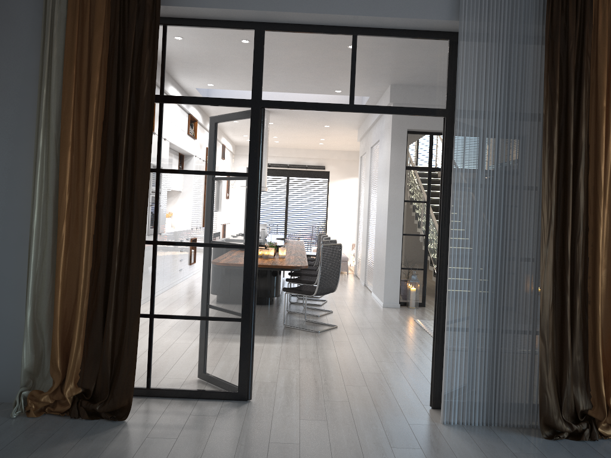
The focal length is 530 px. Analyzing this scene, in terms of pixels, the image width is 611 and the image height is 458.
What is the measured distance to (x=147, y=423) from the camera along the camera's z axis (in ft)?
10.8

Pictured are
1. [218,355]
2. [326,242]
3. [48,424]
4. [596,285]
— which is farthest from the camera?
[326,242]

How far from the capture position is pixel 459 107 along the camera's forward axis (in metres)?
3.52

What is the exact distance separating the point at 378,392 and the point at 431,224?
6.17 meters

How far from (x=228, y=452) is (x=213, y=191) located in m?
1.71

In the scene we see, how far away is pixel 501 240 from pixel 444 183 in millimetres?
557

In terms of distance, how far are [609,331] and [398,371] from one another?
1798 mm

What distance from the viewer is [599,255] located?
11.2 ft

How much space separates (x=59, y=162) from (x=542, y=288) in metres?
3.23

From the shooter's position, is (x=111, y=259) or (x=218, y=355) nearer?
(x=111, y=259)

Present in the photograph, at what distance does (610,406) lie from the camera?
3.39 metres

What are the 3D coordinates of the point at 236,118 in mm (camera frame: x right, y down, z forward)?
(-491, -690, 3769)

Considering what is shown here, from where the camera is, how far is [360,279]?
10.9m

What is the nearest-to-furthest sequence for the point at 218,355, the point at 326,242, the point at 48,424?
the point at 48,424, the point at 218,355, the point at 326,242

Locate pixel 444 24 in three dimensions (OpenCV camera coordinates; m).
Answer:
(0.96, -1.31, 3.65)

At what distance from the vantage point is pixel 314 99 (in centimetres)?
378

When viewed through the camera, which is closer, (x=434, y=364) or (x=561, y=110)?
(x=561, y=110)

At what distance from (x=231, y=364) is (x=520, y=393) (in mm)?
1982

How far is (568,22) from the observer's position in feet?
11.3

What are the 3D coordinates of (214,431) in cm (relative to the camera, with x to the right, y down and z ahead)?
(-56, 132, 323)

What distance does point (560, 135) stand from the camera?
11.4 feet

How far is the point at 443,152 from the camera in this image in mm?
3792
